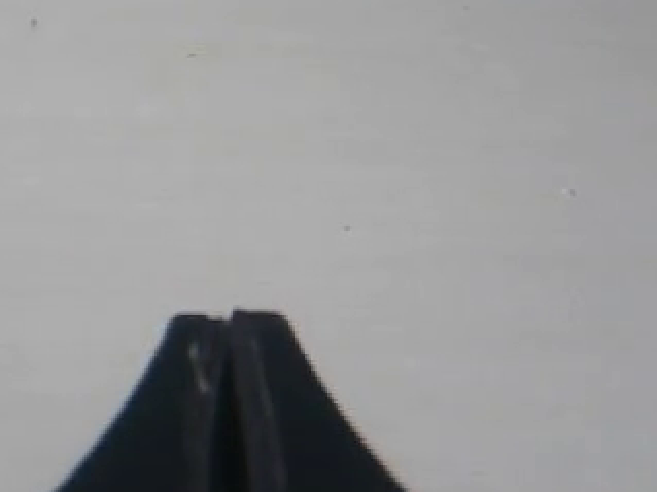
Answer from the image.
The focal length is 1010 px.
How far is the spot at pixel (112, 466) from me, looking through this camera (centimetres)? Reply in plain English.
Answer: It's 8 cm away.
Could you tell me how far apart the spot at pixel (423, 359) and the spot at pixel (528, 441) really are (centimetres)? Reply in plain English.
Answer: Roughly 4 cm.
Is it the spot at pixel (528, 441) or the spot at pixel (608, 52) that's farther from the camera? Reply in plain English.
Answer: It's the spot at pixel (608, 52).
